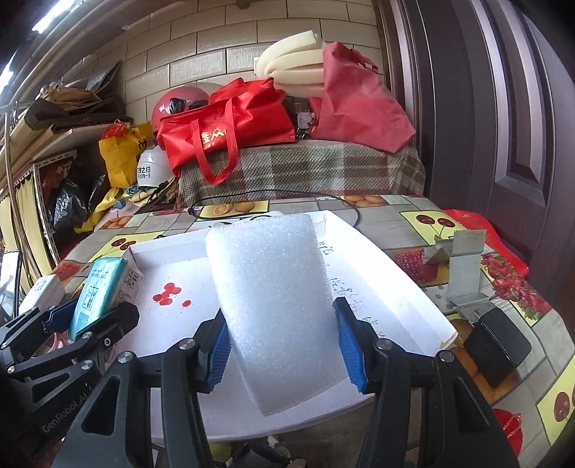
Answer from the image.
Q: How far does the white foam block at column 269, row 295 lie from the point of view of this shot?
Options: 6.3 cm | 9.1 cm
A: 9.1 cm
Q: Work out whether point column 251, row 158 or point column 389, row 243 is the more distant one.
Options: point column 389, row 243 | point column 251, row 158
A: point column 251, row 158
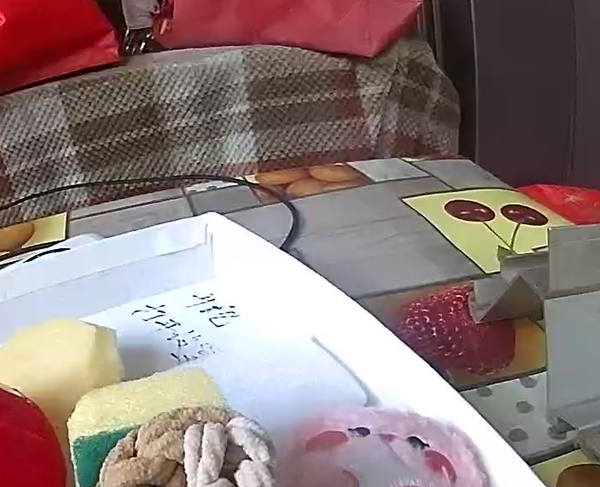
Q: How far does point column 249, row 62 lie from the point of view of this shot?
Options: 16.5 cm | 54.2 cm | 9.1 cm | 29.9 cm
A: 54.2 cm
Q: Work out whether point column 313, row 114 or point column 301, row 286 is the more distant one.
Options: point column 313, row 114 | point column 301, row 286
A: point column 313, row 114
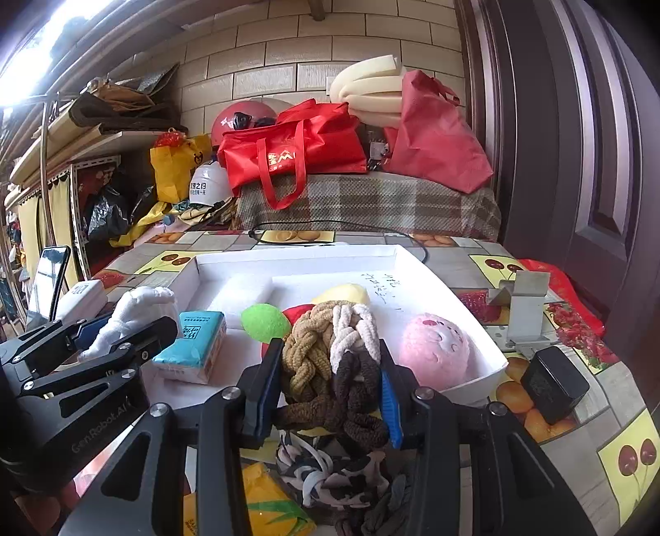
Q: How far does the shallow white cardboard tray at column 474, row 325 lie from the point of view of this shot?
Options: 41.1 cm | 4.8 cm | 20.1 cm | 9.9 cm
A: 20.1 cm
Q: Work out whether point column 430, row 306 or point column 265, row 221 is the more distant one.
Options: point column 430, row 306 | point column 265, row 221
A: point column 265, row 221
